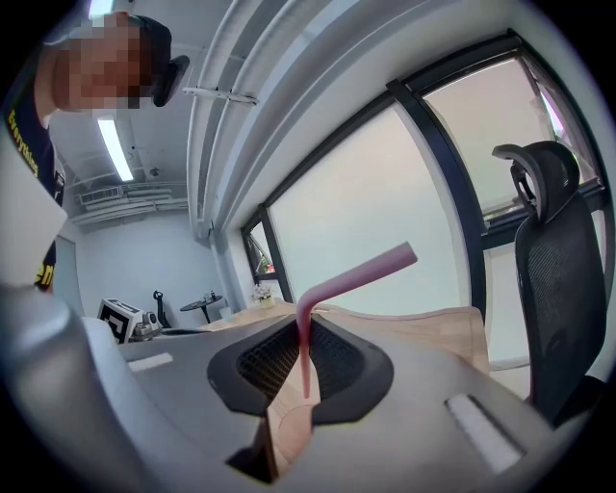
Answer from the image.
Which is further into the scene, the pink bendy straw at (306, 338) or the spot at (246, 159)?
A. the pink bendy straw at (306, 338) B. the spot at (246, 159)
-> B
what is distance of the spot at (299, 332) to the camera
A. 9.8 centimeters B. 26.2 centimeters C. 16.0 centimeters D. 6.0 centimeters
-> A
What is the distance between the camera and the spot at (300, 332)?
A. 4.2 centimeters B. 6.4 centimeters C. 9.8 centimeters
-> C
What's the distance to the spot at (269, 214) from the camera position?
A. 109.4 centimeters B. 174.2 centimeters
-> B
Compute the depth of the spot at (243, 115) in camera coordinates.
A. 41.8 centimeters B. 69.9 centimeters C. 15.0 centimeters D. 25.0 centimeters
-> B
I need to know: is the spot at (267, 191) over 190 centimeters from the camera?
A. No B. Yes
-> A
